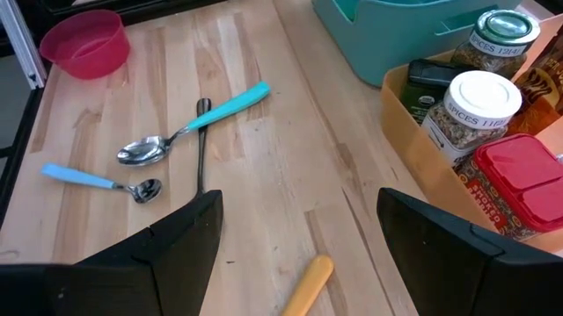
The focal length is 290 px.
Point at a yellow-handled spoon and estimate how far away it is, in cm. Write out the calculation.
Pixel: (303, 285)
Endpoints: (297, 281), (318, 294)
Size in the image = √((318 - 297)² + (294 - 281)²) = 25 px
Physical size ≈ 2.0 cm
Distance from the camera = focal length · physical size / size in the image = 290 · 2.0 / 25 = 23.2 cm
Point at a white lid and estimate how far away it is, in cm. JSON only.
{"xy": [479, 92], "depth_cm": 19.5}
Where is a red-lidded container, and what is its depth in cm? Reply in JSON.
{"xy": [519, 167], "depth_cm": 19.0}
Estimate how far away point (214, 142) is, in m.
0.337
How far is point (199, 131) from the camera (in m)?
0.345
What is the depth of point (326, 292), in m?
0.239
